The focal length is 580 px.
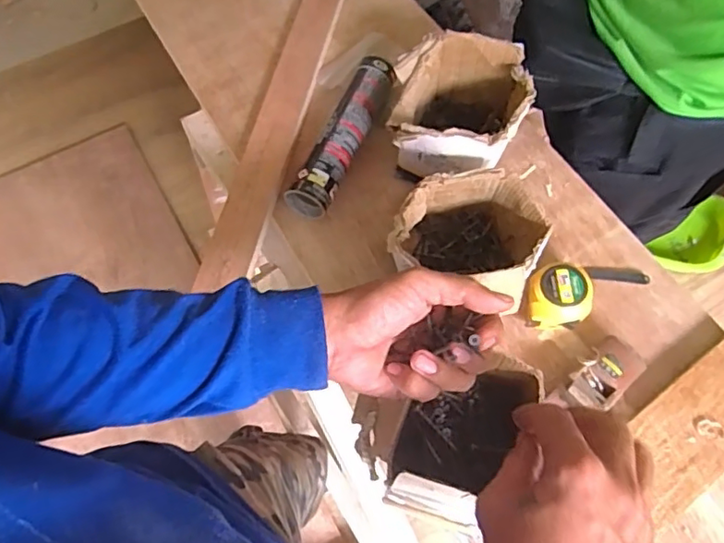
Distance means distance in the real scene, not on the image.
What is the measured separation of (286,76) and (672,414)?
1.883 feet

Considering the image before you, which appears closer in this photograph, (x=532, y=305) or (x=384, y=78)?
(x=532, y=305)

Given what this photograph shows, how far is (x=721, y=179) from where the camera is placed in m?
0.77

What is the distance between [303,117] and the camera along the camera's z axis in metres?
0.71

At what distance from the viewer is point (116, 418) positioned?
0.38 meters

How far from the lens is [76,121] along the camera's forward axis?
1.96 m

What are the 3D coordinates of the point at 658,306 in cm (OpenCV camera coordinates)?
(30.4, 3.5, 59.3)

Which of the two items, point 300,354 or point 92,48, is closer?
point 300,354

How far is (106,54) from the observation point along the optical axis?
206.6 centimetres

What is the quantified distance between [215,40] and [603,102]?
20.28 inches

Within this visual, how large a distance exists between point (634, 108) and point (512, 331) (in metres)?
0.33

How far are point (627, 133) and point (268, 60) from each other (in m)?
0.47

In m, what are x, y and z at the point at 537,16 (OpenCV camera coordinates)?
(0.222, -0.322, 0.731)

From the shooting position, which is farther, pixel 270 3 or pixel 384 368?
pixel 270 3

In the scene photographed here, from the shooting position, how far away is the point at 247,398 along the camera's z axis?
1.312 feet

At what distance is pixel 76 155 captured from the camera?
73.56 inches

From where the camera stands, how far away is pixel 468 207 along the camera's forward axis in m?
0.62

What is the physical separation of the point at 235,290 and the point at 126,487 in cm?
13.8

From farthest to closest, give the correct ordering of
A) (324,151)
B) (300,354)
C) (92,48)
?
(92,48) > (324,151) > (300,354)

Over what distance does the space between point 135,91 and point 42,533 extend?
76.39 inches

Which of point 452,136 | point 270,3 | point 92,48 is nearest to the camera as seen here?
point 452,136

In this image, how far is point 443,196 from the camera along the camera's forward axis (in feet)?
1.95

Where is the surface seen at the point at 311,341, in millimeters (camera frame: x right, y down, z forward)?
(-34, 48, 395)
